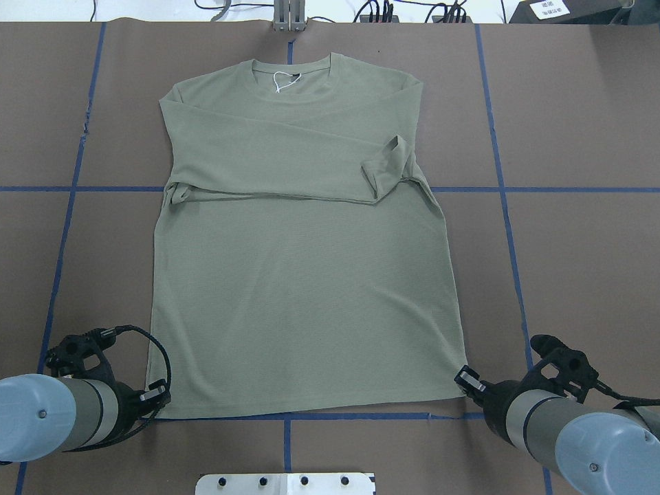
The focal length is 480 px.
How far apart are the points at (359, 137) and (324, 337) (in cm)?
39.4
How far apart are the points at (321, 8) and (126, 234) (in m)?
0.76
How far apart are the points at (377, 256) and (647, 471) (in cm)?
50.4
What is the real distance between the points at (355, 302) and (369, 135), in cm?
33.6
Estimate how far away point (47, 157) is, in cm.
92.7
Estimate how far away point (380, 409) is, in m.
0.76
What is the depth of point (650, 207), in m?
0.89
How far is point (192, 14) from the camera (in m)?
1.19
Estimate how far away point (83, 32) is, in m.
1.03
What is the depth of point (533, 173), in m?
0.92
